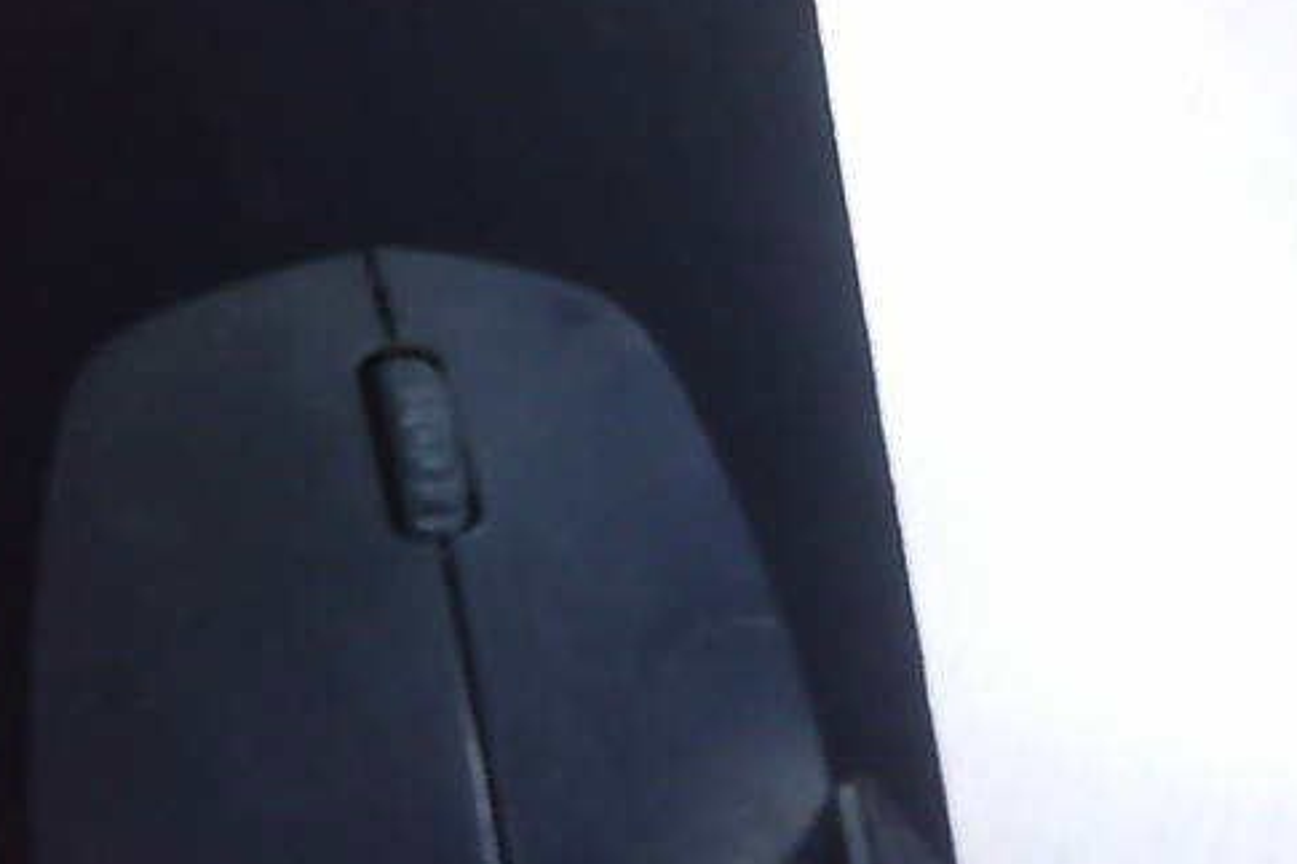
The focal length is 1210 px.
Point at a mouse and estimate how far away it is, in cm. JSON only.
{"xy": [415, 656], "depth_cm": 8.6}
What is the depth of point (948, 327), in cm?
18.7
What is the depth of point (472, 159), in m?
0.156
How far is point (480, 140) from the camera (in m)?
0.158
